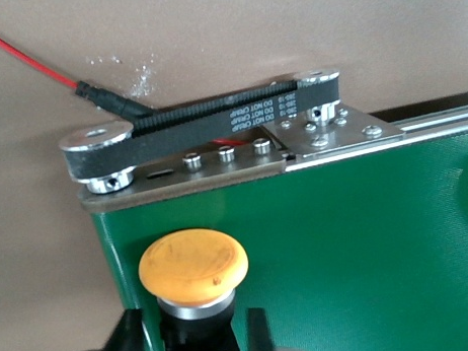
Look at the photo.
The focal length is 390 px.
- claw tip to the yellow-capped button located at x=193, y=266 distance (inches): 1.4
